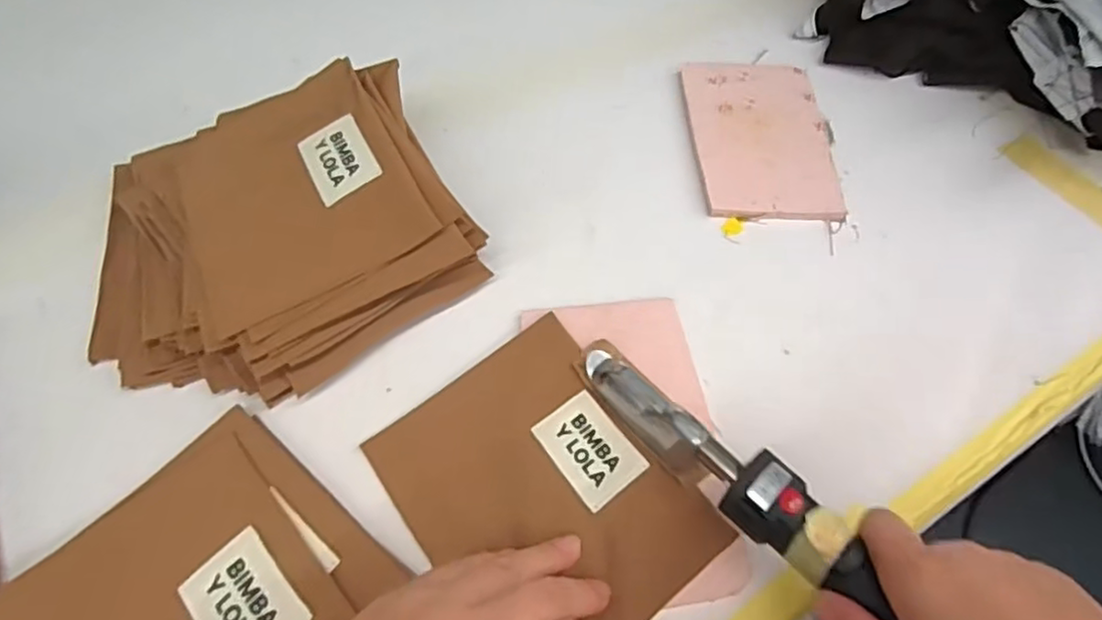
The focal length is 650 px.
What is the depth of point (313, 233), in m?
0.384
